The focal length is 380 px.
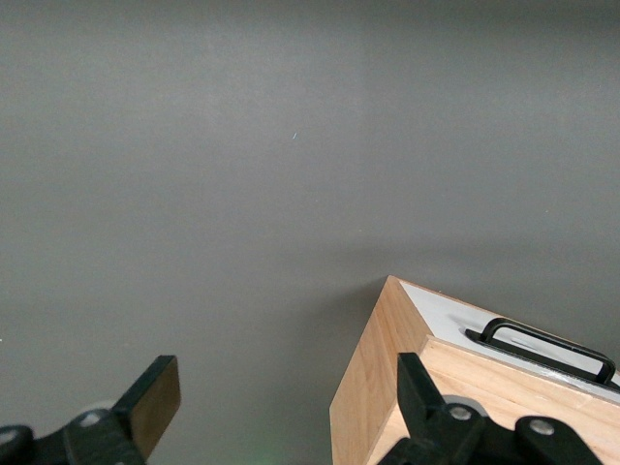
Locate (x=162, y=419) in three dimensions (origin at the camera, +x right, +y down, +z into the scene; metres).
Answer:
(-0.055, 0.067, 0.136)

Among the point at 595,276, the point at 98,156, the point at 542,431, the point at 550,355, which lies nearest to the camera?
the point at 542,431

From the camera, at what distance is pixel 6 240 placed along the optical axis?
57.8 cm

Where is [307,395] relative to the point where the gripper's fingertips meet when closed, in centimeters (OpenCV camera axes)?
(0.1, 20.8, 47.0)

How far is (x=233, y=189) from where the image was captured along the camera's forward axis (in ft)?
1.84

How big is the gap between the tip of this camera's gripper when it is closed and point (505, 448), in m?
0.09

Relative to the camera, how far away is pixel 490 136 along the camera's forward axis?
0.54 metres

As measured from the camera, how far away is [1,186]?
0.56 meters

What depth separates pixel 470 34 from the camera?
0.52 meters

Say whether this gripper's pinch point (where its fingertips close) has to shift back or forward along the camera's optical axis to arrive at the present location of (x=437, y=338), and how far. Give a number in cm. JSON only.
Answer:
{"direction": "forward", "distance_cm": 22.2}

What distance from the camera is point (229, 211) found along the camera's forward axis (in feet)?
1.86

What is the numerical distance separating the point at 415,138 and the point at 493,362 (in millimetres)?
319

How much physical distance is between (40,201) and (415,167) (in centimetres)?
56.7

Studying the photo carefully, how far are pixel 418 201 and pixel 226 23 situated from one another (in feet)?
1.22

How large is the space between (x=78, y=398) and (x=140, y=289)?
236 mm

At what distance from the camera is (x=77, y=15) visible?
51.1cm

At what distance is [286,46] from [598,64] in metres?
0.44

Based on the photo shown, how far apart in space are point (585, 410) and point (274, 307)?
0.41 metres

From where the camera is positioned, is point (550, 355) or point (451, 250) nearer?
point (550, 355)

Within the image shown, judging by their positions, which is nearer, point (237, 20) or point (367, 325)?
point (237, 20)

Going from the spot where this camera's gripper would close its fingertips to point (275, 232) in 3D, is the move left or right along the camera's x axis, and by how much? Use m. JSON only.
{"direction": "left", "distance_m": 0.047}

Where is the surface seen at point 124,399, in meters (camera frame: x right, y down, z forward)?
(-0.060, 0.052, 0.118)

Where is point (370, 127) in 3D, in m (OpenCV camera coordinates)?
(0.083, -0.158, 0.541)

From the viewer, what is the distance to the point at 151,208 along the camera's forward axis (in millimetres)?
567

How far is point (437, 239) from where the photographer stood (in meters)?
0.58

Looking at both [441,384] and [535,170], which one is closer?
[441,384]

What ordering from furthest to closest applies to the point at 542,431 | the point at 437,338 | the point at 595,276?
1. the point at 595,276
2. the point at 437,338
3. the point at 542,431
